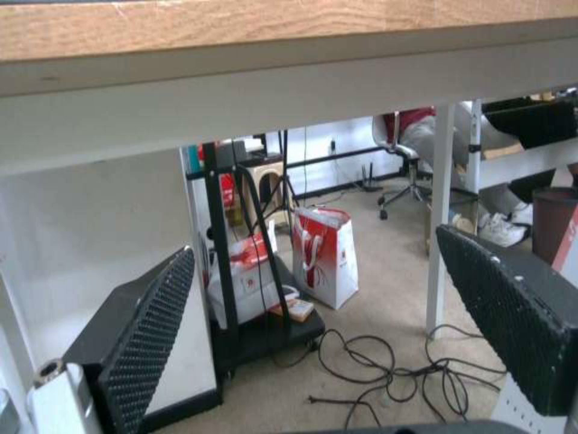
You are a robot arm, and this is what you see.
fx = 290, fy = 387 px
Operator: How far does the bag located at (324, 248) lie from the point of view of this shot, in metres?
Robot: Approx. 1.298 metres
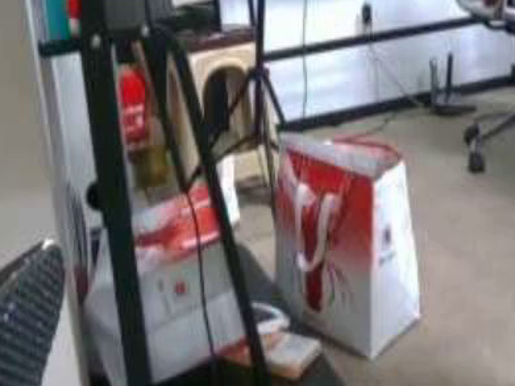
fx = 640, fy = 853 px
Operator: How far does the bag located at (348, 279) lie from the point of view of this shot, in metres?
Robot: Approx. 1.306 metres
